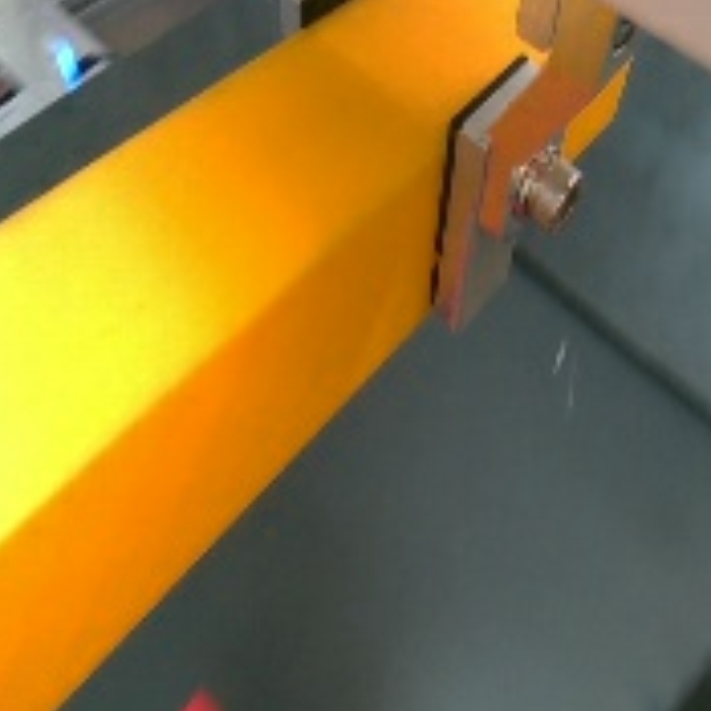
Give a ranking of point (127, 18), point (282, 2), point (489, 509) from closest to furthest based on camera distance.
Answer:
point (282, 2)
point (489, 509)
point (127, 18)

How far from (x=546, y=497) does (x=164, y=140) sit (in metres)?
0.379

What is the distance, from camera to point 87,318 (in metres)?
0.089

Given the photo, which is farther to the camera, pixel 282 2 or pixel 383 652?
pixel 383 652

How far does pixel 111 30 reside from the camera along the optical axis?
80.3cm

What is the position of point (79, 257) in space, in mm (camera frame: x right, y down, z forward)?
(-41, -11, 94)

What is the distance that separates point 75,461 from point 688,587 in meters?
0.423

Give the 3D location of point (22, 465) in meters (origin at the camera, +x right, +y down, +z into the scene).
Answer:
(-0.041, 0.010, 0.078)

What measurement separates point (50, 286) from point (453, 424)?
0.390m

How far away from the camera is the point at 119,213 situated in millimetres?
98

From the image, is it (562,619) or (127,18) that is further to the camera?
(127,18)

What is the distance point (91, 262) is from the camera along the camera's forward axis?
94 mm

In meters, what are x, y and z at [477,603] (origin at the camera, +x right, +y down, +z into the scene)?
(0.076, 0.116, 0.399)

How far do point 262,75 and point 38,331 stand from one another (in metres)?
0.054

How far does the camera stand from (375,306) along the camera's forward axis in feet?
0.378

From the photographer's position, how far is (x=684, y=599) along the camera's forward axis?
15.82 inches

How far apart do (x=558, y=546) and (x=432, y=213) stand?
344 millimetres

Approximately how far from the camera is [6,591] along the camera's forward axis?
0.255ft

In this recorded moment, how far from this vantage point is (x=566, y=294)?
1.680 ft

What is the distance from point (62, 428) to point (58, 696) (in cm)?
3.5

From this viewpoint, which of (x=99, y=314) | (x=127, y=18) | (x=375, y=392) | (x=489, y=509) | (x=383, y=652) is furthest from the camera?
(x=127, y=18)

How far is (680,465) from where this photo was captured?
447 millimetres

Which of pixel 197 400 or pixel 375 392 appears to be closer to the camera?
pixel 197 400
